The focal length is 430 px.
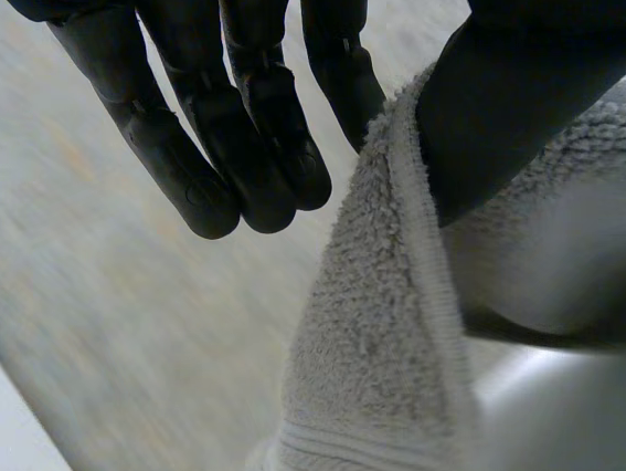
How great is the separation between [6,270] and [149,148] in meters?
0.595

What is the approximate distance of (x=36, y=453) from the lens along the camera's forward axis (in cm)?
54.5

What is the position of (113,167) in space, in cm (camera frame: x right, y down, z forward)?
(-28.1, -9.6, 61.0)

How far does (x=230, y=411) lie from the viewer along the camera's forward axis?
569 millimetres

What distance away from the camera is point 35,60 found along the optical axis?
62.8 centimetres

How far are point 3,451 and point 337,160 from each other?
57.2 cm

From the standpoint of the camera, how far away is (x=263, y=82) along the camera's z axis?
0.137m

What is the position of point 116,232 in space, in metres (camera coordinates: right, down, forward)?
(-0.270, -0.004, 0.597)

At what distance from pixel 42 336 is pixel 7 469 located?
6.27 inches

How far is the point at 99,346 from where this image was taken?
0.573 m

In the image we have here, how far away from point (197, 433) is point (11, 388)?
24.6cm

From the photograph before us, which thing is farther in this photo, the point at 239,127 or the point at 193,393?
the point at 193,393

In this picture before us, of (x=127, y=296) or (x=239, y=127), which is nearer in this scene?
(x=239, y=127)

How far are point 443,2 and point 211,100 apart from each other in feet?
2.245

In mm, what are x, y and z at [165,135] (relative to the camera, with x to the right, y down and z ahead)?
(-42, -28, 123)

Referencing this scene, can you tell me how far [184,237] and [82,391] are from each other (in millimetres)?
241

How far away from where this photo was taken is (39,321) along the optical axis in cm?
57.7

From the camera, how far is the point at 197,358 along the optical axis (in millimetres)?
574

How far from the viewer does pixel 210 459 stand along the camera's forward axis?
55.7cm

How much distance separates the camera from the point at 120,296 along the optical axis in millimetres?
584
